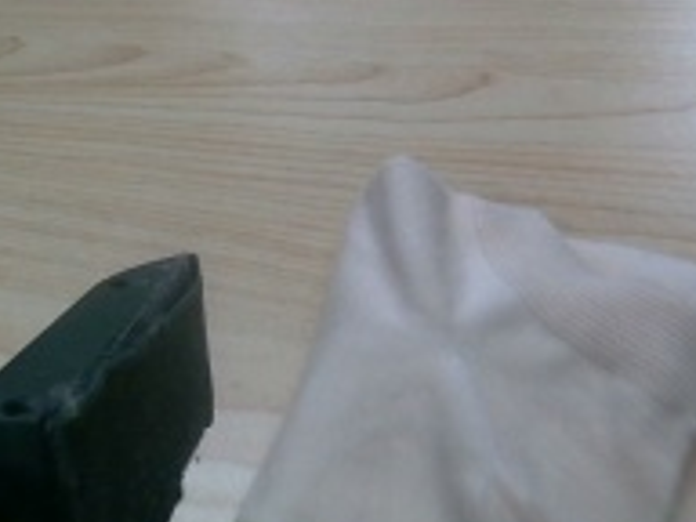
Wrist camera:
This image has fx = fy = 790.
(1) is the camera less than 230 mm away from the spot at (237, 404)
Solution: Yes
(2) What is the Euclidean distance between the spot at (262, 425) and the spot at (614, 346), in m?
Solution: Approx. 0.077 m
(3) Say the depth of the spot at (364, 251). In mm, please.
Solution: Approx. 189 mm
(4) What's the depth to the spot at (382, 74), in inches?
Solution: Approx. 9.1 in
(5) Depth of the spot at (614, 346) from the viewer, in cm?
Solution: Approx. 16.1 cm
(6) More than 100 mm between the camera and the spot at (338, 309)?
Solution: Yes
